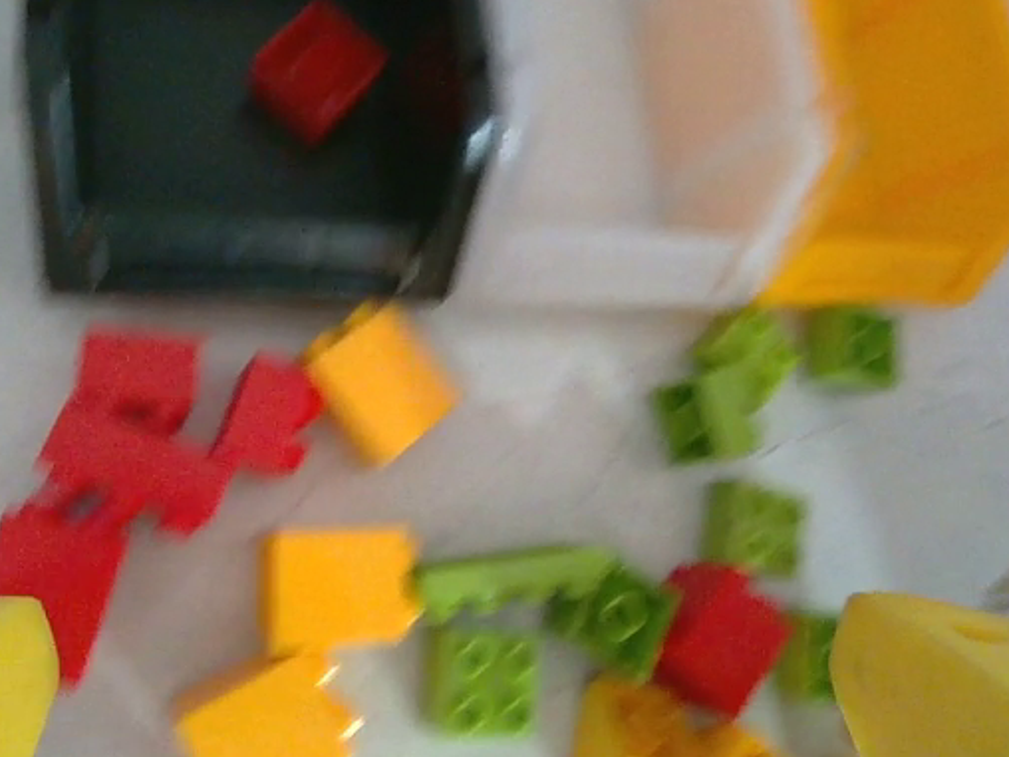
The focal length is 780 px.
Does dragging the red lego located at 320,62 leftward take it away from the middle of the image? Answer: yes
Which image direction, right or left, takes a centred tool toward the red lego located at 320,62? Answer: left
